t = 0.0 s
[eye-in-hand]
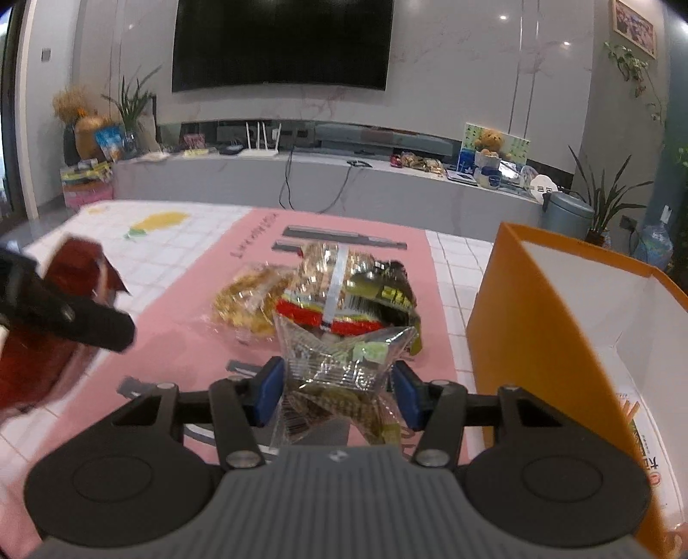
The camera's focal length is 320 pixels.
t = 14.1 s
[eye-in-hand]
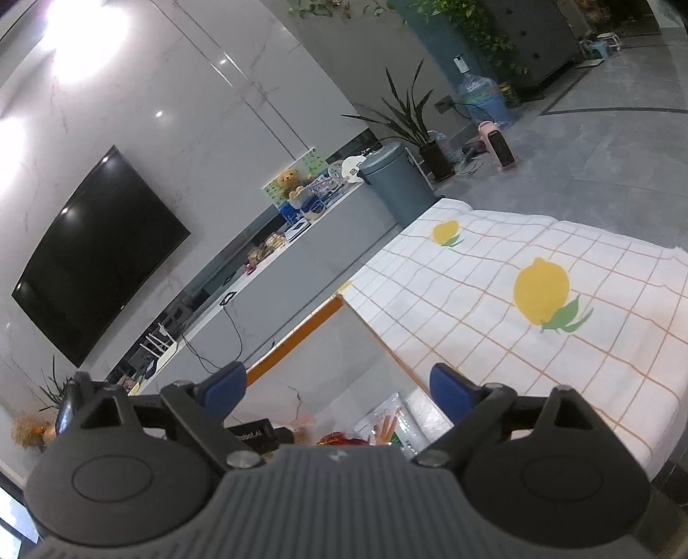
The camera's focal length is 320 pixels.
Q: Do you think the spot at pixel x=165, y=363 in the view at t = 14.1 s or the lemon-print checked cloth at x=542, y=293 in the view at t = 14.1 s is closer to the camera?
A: lemon-print checked cloth at x=542, y=293 in the view at t = 14.1 s
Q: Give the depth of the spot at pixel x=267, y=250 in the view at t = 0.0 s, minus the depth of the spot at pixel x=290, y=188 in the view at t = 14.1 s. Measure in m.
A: -1.3
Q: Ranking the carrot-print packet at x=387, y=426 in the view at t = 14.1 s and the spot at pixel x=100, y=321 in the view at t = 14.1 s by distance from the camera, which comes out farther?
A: spot at pixel x=100, y=321 in the view at t = 14.1 s
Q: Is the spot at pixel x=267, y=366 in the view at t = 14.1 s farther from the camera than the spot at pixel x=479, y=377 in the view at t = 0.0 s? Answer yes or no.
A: yes
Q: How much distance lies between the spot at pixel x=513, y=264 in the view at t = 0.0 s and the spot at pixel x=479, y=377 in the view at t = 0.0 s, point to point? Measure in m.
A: 0.1
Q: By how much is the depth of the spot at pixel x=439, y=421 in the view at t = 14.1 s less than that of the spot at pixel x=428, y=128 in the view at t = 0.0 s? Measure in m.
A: 1.2
